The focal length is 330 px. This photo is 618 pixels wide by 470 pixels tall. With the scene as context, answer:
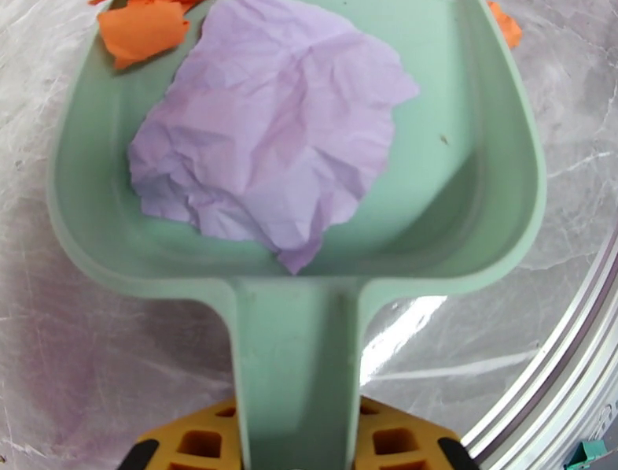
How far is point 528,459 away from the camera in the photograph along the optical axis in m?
0.142

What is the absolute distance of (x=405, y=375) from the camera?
135 millimetres

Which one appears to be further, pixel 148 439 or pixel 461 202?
pixel 461 202

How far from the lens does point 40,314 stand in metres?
0.128

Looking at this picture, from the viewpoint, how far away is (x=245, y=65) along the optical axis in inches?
3.37

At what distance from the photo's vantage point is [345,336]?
62 millimetres

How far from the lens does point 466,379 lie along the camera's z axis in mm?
137

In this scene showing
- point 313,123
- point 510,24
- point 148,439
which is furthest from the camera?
point 510,24

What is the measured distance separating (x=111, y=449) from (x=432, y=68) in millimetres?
237

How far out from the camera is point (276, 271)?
8.8cm

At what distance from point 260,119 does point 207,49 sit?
0.105 ft

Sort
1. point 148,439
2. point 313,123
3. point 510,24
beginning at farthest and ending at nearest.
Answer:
point 510,24 → point 313,123 → point 148,439

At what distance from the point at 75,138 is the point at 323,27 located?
0.082 metres

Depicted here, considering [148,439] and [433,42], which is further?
[433,42]

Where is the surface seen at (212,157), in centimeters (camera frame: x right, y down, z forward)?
(-2.5, -2.0, 8.2)

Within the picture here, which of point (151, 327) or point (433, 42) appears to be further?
point (151, 327)

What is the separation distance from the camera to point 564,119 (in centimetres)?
13.9

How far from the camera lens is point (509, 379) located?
0.138 metres

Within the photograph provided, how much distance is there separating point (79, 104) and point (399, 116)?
98mm

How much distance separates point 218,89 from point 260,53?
0.017m

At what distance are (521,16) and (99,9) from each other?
263 millimetres

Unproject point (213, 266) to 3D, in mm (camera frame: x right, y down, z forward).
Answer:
(-26, 8, 86)

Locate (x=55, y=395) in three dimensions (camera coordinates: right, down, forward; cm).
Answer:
(-14.8, 9.3, 12.8)
